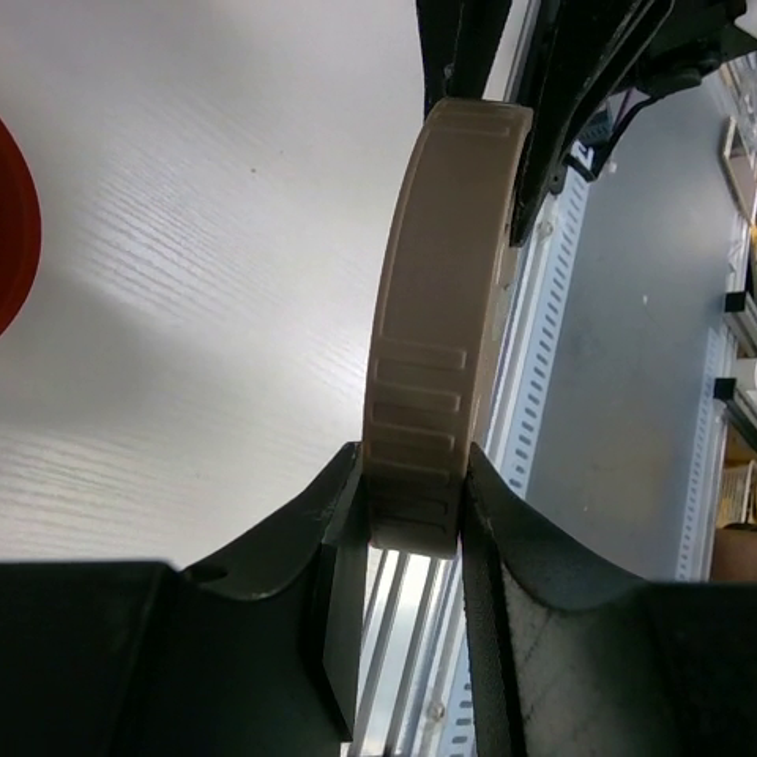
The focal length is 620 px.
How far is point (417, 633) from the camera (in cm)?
37.8
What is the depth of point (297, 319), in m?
0.31
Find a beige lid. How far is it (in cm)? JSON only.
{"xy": [437, 327], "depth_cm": 10.9}
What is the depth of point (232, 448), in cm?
28.4
